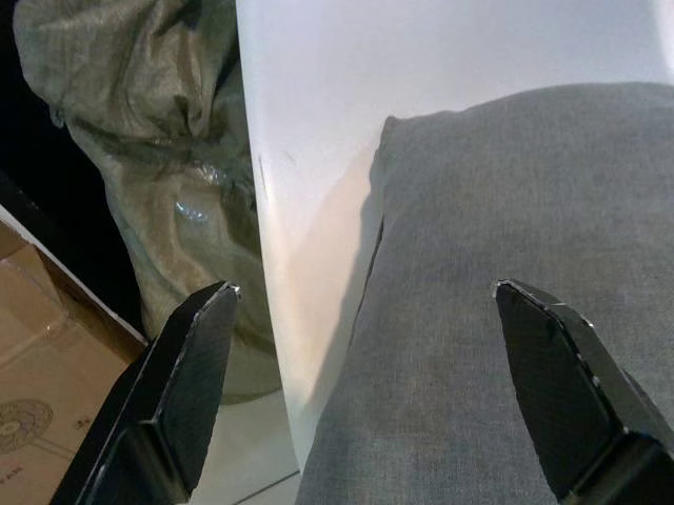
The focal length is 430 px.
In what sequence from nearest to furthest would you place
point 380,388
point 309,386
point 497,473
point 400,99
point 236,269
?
point 497,473, point 380,388, point 309,386, point 400,99, point 236,269

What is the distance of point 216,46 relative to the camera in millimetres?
411

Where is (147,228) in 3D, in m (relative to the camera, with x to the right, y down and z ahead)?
(-0.211, -0.025, 0.472)

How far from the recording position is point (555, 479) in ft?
0.267

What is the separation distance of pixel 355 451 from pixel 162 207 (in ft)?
1.216

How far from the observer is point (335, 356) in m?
0.300

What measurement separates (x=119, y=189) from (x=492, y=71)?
0.388 meters

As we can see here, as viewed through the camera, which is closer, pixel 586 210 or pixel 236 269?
pixel 586 210

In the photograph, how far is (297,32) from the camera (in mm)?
334

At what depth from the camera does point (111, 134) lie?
41.5cm

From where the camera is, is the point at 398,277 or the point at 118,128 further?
the point at 118,128

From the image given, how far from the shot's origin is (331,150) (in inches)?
14.89

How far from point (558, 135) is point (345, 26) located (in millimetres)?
190

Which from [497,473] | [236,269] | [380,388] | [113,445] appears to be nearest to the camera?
[113,445]

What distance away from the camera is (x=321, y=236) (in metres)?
0.364

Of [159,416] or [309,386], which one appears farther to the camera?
[309,386]

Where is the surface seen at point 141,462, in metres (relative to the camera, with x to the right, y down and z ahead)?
(-0.031, 0.033, 0.067)

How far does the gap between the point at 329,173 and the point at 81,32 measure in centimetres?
23.3

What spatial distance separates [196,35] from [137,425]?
427 millimetres

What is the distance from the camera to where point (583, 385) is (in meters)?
0.074

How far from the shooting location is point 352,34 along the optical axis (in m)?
0.346

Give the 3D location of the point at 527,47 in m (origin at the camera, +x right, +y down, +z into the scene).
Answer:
(0.161, -0.176, 0.365)

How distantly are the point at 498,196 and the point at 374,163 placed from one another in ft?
0.556
